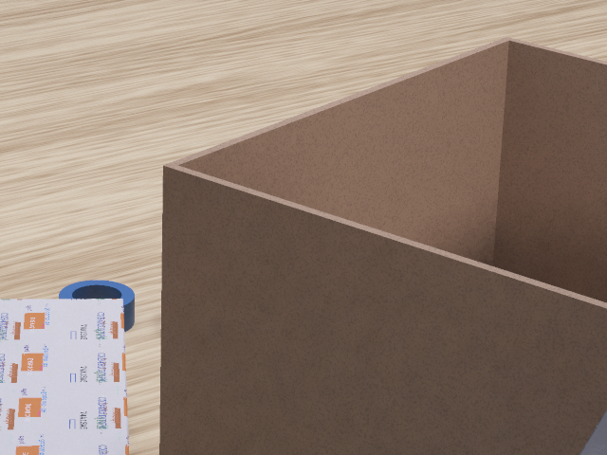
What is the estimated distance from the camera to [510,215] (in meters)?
1.310

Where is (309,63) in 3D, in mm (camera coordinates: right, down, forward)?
(5, -146, 1951)

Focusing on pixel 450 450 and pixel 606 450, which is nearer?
pixel 606 450

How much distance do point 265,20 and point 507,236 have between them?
31.31 inches

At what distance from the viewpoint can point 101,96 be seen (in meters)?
1.845

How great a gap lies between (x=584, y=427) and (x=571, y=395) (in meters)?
0.015

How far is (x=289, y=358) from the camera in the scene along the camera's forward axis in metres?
1.045

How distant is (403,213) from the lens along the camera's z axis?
48.61 inches

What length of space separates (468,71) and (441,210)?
0.082 m

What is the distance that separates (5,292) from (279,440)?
1.448ft

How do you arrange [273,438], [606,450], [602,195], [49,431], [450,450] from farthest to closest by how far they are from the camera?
[602,195] → [49,431] → [273,438] → [450,450] → [606,450]

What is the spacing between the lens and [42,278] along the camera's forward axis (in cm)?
148.4

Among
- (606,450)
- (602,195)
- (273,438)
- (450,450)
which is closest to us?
(606,450)

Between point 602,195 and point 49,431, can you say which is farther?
point 602,195

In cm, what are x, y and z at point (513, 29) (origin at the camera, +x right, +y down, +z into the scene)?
(19.8, -18.6, 206.9)

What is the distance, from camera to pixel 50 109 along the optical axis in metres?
1.808

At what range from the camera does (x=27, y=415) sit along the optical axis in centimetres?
115.5

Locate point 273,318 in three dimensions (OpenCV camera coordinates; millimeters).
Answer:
(-14, 43, 1044)

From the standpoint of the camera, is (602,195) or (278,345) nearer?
(278,345)

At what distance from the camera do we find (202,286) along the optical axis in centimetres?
106.8

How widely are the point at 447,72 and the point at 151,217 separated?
1.365 feet

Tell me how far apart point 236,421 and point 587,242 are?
296mm

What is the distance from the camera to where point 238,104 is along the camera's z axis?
183.7 centimetres
